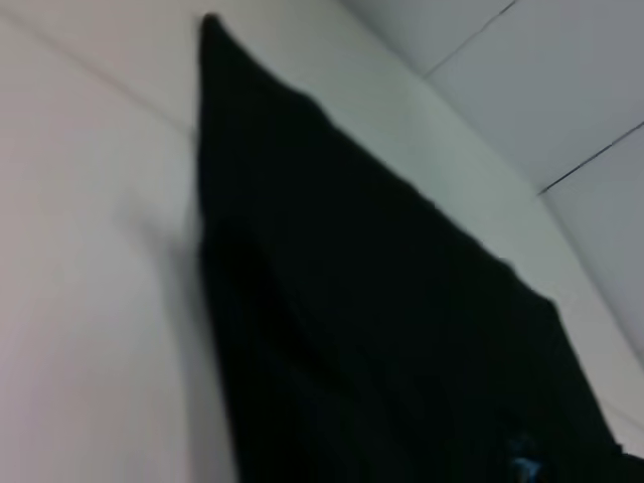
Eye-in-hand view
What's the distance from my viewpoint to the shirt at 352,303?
About 36.9 centimeters
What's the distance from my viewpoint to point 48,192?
About 23.8 centimeters
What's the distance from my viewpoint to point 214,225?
About 30.6 centimeters
